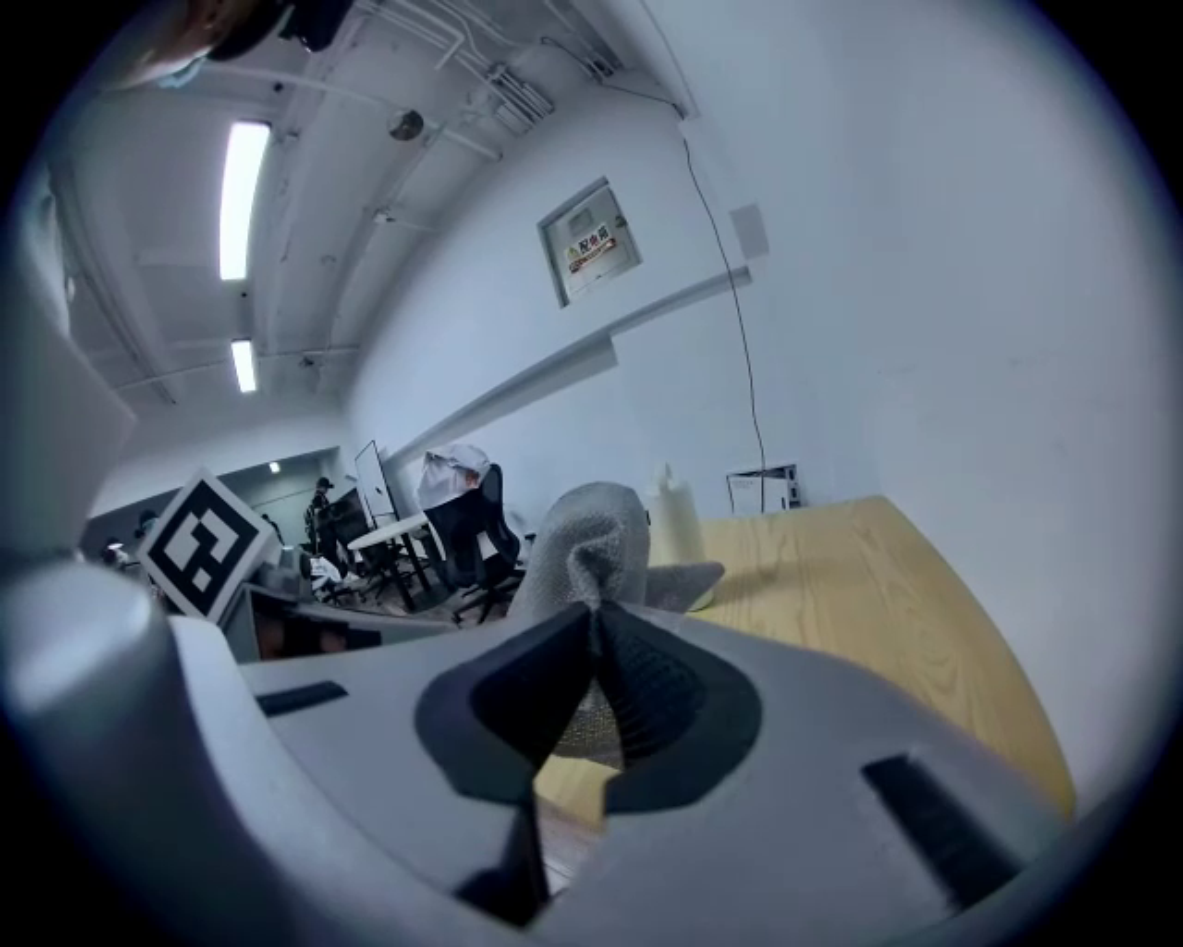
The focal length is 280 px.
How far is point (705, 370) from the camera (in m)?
1.08
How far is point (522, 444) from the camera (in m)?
1.84
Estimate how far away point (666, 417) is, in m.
1.22
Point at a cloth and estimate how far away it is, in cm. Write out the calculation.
Position in the image: (453, 468)
Edge pixels: (436, 447), (459, 494)
Size in the image = √((459 − 436)² + (494 − 447)²) = 52 px
Real size ≈ 27.7 cm
Depth = focal length × real size ÷ size in the image = 280 × 27.7 ÷ 52 = 149.2 cm
